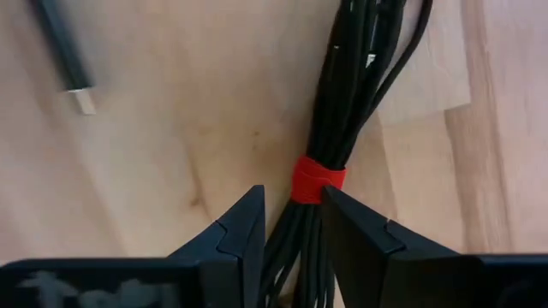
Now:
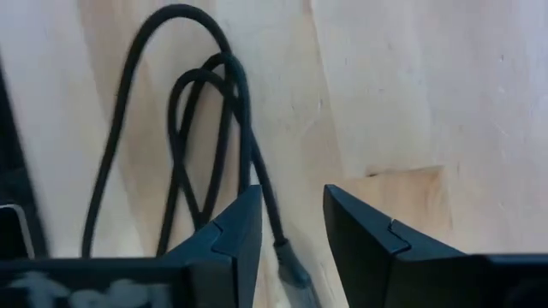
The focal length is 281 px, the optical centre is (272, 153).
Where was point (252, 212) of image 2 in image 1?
on the gripper
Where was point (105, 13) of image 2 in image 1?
out of view
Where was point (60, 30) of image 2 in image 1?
out of view
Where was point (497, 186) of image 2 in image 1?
out of view
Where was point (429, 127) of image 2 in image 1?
out of view
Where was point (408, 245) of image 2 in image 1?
on the gripper
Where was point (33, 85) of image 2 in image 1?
out of view
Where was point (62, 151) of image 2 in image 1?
out of view
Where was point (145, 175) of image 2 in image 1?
out of view
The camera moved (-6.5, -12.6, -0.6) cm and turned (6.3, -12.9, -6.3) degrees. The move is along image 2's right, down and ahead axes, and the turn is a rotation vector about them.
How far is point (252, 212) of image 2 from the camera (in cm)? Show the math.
Match in image 1: it moves with the camera, so can't triangulate
Depth by eye ≈ 8.1 cm
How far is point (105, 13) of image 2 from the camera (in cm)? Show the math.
Match in image 1: out of view, so can't triangulate
Depth by eye ≈ 14.8 cm
